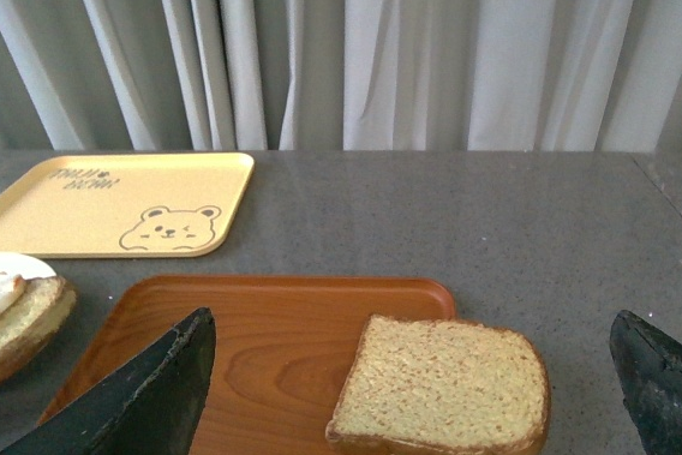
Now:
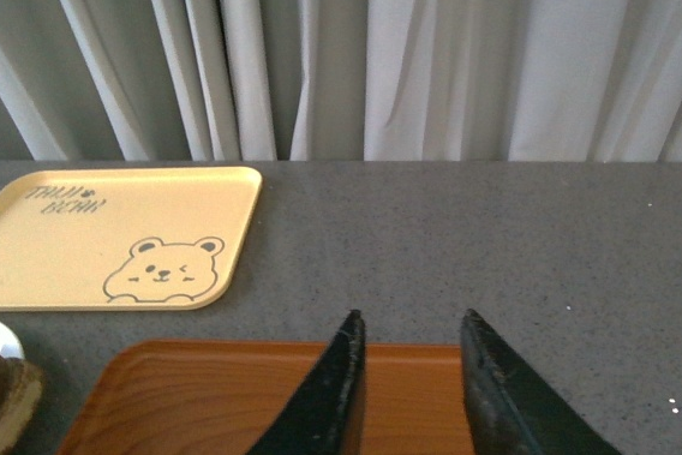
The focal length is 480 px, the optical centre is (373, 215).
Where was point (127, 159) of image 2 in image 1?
[136, 148]
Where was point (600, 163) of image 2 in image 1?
[545, 152]
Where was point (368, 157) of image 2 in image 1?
[346, 147]
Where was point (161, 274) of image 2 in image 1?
[168, 232]
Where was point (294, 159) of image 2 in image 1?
[283, 148]
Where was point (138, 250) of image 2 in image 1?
[148, 215]
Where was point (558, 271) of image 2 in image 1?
[499, 230]
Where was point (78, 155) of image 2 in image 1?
[94, 145]
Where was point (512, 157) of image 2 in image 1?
[470, 147]
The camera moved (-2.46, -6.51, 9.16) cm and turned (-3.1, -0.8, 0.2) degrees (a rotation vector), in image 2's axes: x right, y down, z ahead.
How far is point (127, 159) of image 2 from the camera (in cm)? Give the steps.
Match in image 1: (136, 148)
Lens distortion: small
With the camera's turn undone = (136, 148) rotated by (3.1, 0.8, -0.2) degrees = (142, 123)
Disparity in y = 123 - 159 = -36 px
Pixels from centre = 123 - 215 = -92 px
Depth = (focal length * move down - pixels from centre * move ahead) / disparity = (480 * (-6.51) - (-92) * 9.16) / (-36) = (-3124.8 - (-842.72)) / (-36) = -2282.08 / (-36) = 63.4 cm
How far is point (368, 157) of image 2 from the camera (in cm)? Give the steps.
Match in image 1: (346, 147)
Lens distortion: small
With the camera's turn undone = (346, 147) rotated by (3.1, 0.8, -0.2) degrees = (352, 120)
Disparity in y = 120 - 157 = -37 px
Pixels from centre = 120 - 215 = -95 px
Depth = (focal length * move down - pixels from centre * move ahead) / disparity = (480 * (-6.51) - (-95) * 9.16) / (-37) = (-3124.8 - (-870.2)) / (-37) = -2254.6 / (-37) = 60.9 cm
